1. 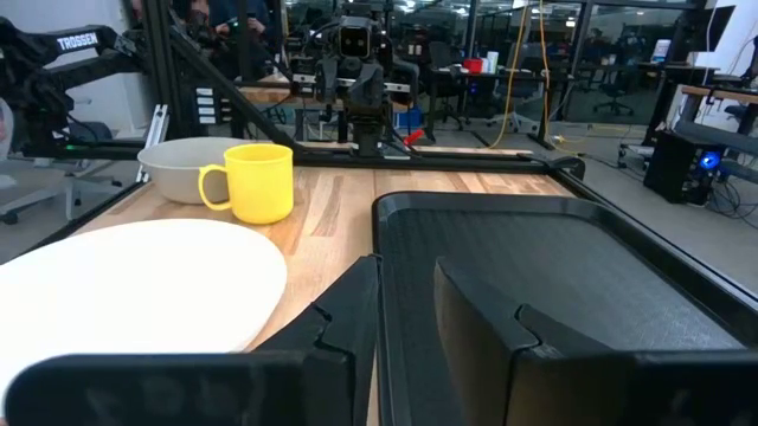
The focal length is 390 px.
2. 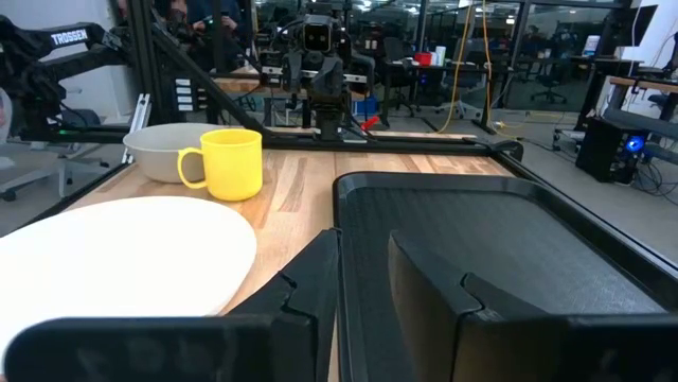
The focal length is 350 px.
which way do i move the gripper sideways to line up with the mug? left
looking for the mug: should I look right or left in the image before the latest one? left
